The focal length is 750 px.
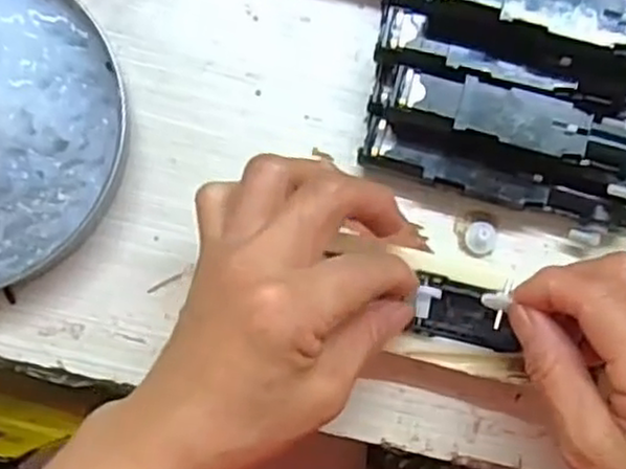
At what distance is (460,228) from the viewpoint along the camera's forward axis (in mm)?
328

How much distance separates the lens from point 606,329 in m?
0.229

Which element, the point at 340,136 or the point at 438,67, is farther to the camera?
the point at 340,136

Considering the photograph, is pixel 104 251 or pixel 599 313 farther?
pixel 104 251

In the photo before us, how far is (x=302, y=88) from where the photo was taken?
34.5 cm

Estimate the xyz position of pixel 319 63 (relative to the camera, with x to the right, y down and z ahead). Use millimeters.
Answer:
(4, -76, 346)

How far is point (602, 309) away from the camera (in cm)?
23.0

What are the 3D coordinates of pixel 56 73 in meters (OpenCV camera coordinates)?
(-0.107, -0.067, 0.341)

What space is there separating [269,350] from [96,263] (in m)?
0.130

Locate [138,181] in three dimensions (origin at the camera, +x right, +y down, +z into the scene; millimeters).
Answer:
(-74, -22, 342)

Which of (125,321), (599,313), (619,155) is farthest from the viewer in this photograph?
(125,321)

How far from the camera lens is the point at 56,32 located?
1.127 feet

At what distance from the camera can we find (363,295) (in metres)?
0.259

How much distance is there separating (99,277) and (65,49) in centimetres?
9.8

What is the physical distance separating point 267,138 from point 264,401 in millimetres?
139

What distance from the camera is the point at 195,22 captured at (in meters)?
0.355

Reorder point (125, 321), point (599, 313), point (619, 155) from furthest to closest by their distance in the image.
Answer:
1. point (125, 321)
2. point (619, 155)
3. point (599, 313)

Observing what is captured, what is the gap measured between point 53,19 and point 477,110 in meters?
0.185

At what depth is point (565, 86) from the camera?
0.977 feet

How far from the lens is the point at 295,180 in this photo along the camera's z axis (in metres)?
0.268

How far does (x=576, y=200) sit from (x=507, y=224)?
0.031 meters

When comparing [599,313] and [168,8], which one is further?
[168,8]

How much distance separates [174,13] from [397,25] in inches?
4.23
